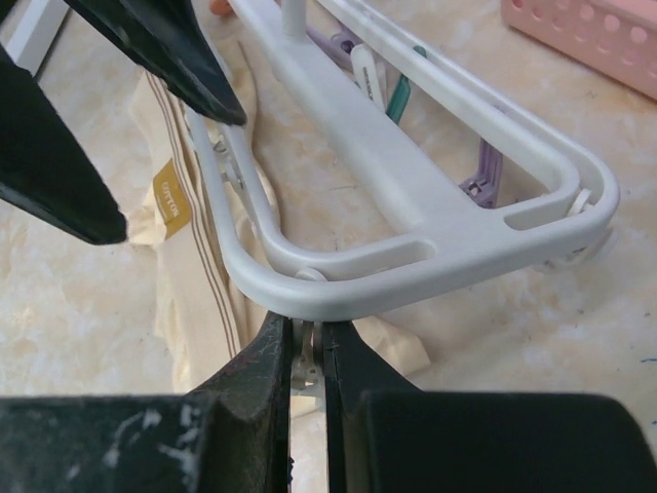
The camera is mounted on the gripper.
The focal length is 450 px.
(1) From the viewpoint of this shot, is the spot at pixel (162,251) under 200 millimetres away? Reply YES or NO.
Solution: NO
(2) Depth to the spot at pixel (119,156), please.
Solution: approximately 362 millimetres
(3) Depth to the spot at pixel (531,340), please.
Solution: approximately 223 millimetres
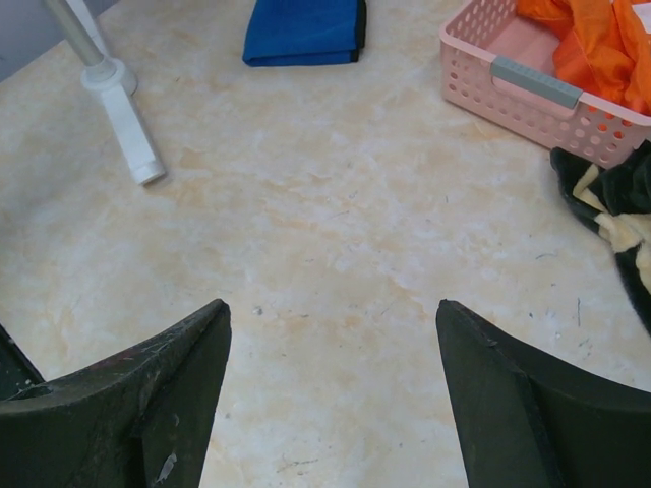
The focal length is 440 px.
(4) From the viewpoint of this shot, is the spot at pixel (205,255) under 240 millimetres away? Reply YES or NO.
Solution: NO
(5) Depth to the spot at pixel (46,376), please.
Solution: approximately 397 millimetres
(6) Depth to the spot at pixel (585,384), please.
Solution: approximately 73 millimetres
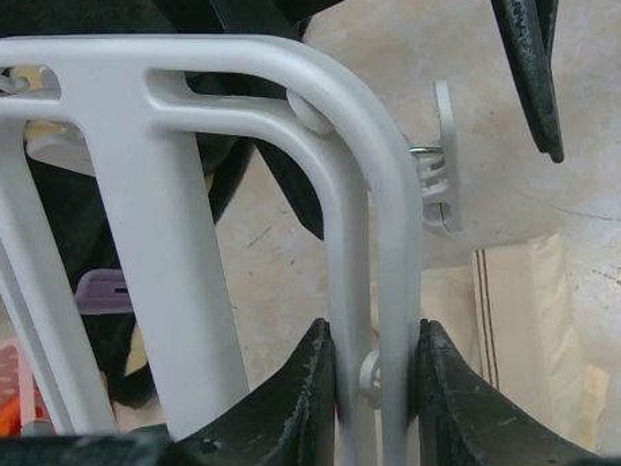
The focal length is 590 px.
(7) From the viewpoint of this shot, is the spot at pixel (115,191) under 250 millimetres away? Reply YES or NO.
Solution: YES
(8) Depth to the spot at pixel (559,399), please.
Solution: approximately 295 millimetres
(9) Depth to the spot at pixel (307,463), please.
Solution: approximately 87 millimetres
